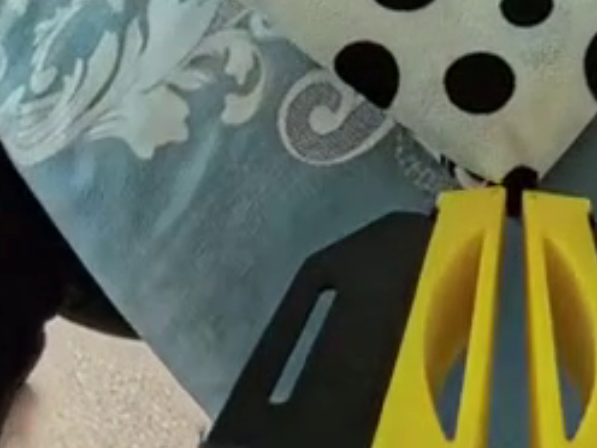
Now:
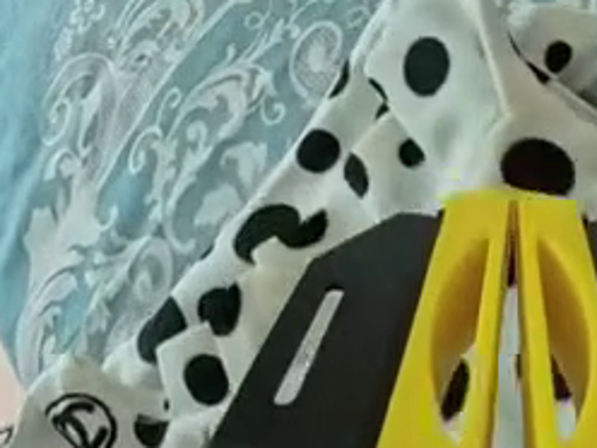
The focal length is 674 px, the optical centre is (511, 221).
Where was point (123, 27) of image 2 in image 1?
out of view
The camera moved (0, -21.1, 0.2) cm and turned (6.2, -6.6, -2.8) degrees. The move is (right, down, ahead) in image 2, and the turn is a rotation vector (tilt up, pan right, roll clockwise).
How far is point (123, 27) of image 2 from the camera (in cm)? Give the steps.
Same point in image 1: out of view, so can't triangulate
Depth by eye ≈ 38.8 cm
